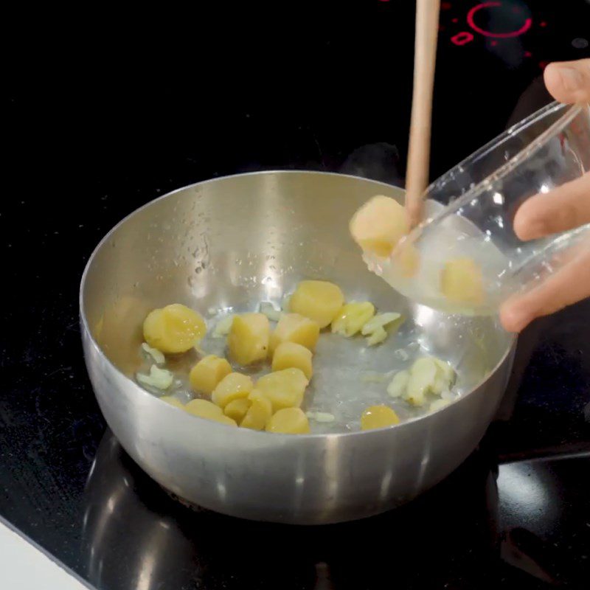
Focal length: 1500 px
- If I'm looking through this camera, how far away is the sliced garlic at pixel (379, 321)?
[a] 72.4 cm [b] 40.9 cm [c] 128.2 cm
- a
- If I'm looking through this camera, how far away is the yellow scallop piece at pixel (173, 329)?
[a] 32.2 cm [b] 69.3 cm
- b
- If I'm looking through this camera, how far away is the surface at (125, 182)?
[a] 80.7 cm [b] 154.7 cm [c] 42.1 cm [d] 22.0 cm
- a
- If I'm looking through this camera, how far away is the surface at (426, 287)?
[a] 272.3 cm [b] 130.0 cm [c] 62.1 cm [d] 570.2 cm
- c
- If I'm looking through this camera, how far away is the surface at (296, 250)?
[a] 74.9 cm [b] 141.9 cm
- a
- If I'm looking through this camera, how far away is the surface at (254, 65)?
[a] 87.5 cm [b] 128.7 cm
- a
